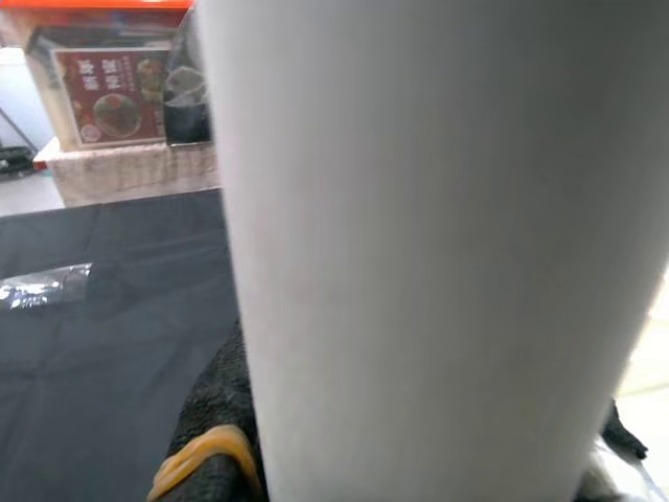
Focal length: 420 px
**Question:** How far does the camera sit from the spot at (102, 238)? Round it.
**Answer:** 20 in

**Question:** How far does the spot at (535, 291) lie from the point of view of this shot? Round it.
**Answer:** 2 in

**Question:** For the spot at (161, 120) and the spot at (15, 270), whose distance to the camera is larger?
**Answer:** the spot at (161, 120)

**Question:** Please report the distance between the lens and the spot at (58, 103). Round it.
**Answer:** 33 in

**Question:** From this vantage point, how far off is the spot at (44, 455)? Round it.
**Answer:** 10 in

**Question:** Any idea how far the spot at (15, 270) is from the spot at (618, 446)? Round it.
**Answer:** 21 in

